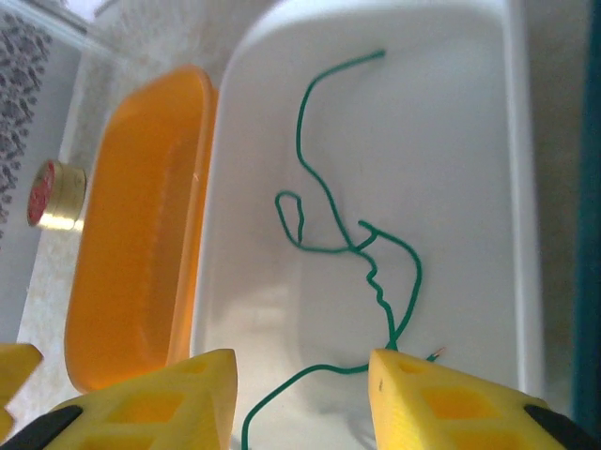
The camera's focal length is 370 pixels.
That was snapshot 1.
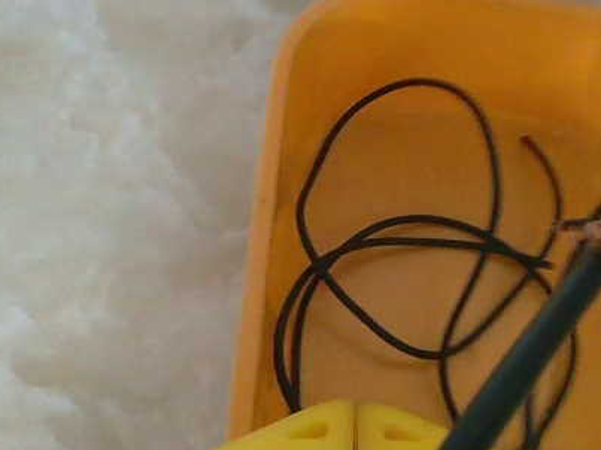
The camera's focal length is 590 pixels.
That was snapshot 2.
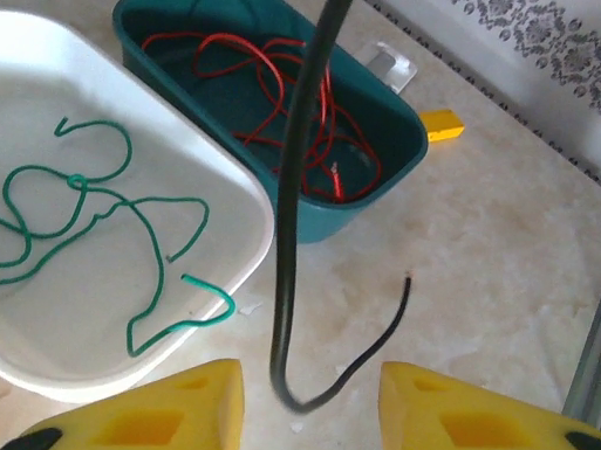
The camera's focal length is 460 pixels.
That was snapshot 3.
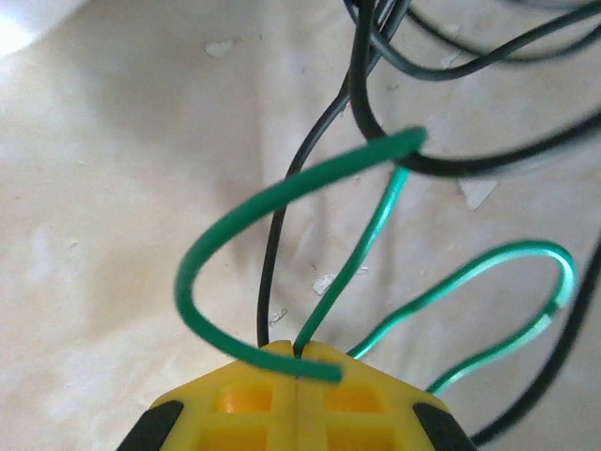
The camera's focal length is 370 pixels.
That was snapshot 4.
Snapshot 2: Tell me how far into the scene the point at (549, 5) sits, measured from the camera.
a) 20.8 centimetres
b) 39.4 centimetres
a
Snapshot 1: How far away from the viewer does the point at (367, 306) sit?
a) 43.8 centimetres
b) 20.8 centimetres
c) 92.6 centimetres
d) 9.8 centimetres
b
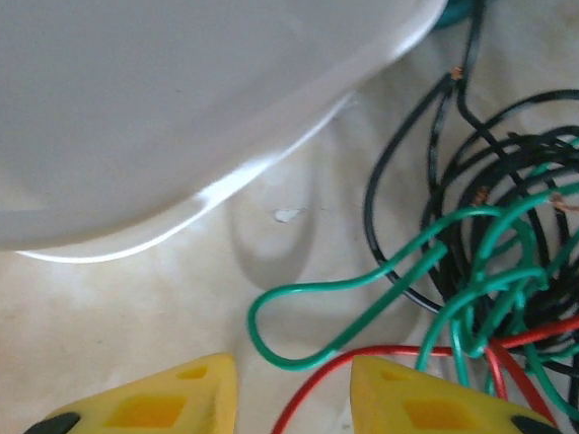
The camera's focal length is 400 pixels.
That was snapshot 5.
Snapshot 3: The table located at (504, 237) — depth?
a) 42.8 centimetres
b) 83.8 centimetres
a
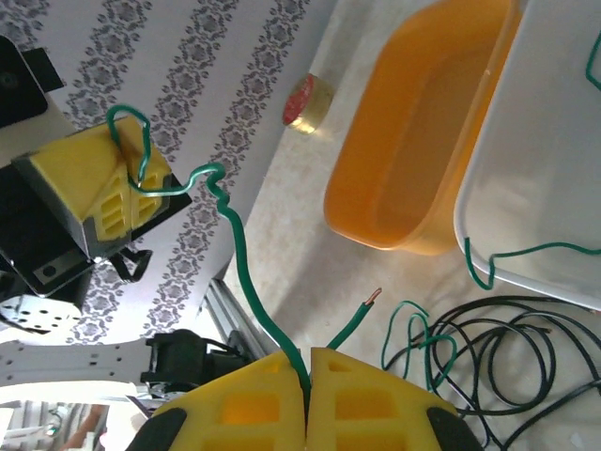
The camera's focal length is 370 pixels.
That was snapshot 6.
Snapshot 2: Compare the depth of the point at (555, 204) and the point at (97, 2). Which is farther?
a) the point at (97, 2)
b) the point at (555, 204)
a
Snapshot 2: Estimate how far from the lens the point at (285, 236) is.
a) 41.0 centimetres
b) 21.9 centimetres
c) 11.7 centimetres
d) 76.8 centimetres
b
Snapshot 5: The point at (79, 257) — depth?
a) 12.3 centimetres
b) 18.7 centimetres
a
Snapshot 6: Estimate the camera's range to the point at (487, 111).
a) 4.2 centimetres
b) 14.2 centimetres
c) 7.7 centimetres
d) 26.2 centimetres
d
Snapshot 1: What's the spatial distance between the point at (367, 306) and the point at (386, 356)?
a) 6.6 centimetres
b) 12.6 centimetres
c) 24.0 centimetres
b
